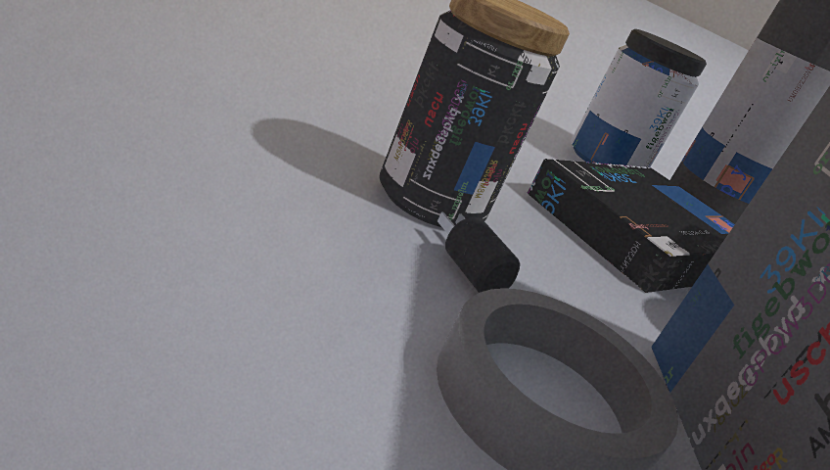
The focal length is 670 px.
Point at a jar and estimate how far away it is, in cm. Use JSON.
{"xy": [637, 102], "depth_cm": 58.8}
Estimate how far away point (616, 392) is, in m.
0.305
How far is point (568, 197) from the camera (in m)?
0.473
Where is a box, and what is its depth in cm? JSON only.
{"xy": [633, 219], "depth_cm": 44.5}
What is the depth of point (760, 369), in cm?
27.7
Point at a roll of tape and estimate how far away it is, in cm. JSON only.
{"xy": [528, 424], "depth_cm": 24.0}
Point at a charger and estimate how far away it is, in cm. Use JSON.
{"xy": [480, 253], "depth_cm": 34.3}
